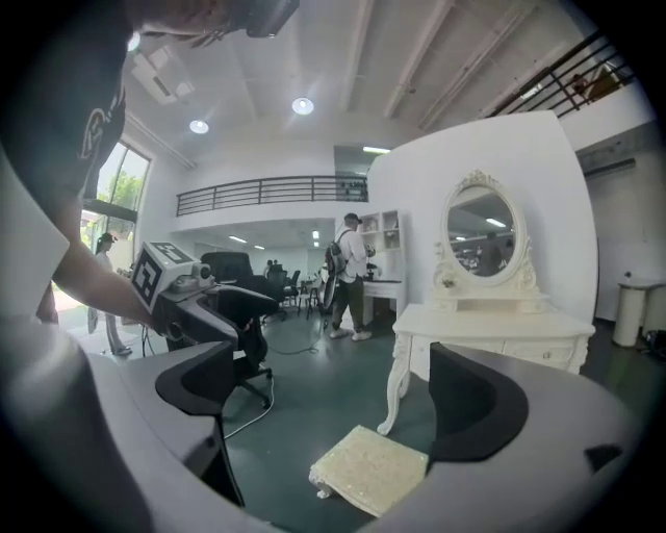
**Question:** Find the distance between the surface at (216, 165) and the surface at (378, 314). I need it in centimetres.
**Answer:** 647

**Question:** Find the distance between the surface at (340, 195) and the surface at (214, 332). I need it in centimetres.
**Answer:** 464

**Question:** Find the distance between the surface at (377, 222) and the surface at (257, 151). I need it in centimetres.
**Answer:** 455

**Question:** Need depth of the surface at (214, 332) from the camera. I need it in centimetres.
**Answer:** 13

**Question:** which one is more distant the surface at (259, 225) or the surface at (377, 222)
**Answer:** surface at (259, 225)

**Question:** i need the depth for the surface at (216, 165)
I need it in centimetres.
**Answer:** 401

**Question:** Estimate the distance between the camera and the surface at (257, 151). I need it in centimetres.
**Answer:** 412

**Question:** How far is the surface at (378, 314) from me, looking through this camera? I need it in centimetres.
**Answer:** 304

